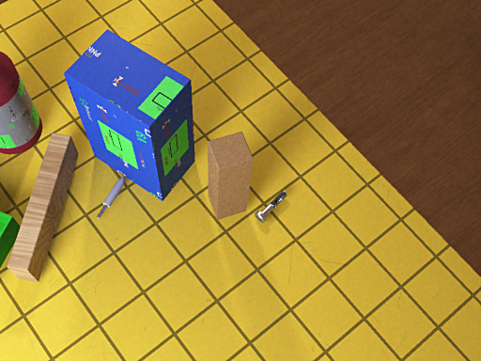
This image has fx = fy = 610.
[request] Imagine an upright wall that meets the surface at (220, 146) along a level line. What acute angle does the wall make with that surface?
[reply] 90 deg.
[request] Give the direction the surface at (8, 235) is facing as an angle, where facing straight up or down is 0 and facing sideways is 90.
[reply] 90 deg.
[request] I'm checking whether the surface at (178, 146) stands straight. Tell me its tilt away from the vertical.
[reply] 0 deg.
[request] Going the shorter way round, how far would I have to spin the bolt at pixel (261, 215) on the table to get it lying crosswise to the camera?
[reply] 46 deg.
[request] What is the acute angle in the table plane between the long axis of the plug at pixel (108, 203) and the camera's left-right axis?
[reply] 64 deg.
